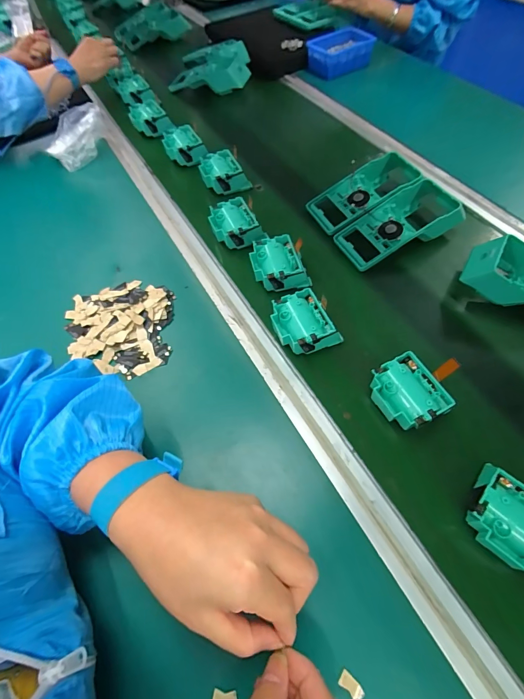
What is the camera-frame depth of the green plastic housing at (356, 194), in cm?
55.7
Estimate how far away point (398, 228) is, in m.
0.49
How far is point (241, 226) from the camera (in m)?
0.52
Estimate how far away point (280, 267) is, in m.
0.47
